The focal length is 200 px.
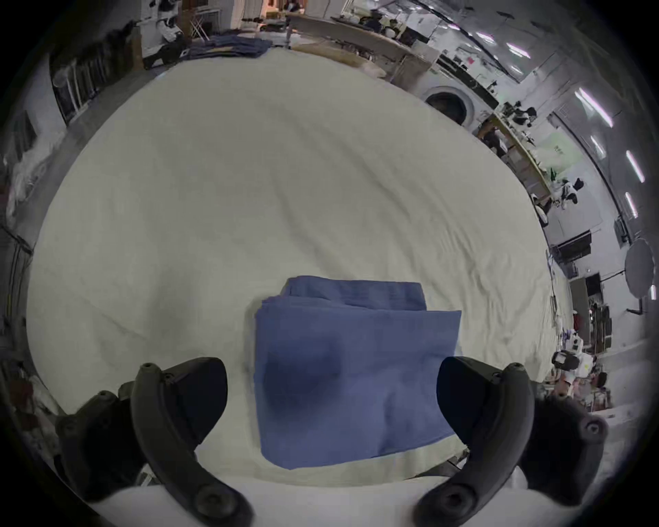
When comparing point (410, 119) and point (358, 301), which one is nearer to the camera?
point (358, 301)

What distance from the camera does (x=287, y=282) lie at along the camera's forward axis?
0.19 metres

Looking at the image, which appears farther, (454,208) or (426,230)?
(454,208)

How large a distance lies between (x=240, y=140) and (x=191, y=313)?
0.747ft

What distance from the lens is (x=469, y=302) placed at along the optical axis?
26.1 cm

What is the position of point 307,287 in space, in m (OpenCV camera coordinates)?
(-0.022, 0.022, 0.189)

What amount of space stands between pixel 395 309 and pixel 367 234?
0.09 metres

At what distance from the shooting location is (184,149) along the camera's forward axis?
0.616 feet

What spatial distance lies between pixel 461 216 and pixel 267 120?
0.39 meters

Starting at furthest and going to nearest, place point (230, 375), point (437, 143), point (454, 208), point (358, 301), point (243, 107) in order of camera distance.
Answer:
point (437, 143), point (454, 208), point (243, 107), point (358, 301), point (230, 375)

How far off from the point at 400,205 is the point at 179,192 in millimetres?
293

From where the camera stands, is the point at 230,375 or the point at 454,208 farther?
the point at 454,208

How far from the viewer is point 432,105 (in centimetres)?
91.2

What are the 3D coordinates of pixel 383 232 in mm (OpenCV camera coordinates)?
(69, -41, 241)

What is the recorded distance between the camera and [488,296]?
286 mm

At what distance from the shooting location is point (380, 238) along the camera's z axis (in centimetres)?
23.6

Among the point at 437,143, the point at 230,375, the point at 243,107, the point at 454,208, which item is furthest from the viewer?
the point at 437,143

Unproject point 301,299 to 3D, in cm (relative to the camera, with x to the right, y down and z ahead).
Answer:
(-2.7, 3.3, 18.4)

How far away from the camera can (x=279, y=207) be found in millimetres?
205

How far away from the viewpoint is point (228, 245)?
0.574 feet

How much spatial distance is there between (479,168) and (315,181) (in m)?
0.65

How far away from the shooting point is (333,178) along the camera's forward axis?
9.55 inches

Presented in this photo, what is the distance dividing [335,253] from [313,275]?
0.04m
